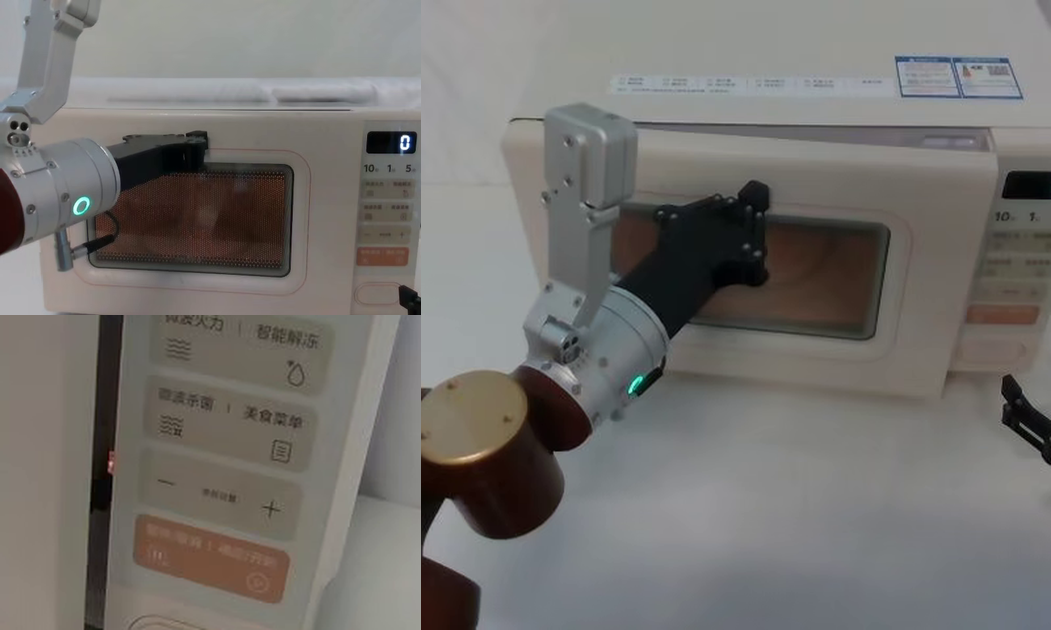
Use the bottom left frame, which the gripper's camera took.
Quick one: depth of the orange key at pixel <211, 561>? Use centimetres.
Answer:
22.8 centimetres
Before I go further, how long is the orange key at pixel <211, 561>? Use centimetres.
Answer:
5.8 centimetres
